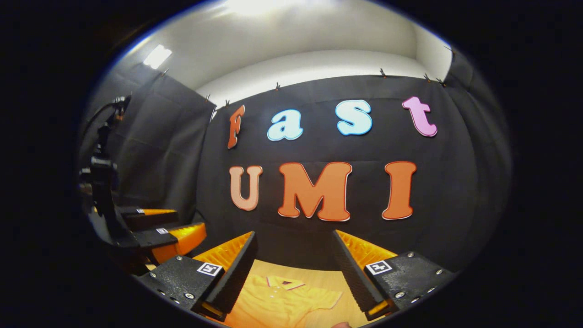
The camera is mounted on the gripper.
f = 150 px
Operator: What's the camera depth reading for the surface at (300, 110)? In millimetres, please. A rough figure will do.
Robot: 814 mm, roughly.
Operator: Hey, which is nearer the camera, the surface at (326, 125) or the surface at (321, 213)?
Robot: The surface at (321, 213) is closer to the camera.
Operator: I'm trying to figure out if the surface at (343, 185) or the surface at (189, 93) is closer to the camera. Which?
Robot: The surface at (343, 185) is closest.
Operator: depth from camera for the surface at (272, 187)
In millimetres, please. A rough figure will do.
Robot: Depth: 739 mm.
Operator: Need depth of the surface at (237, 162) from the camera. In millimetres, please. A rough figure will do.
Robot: Approximately 868 mm.
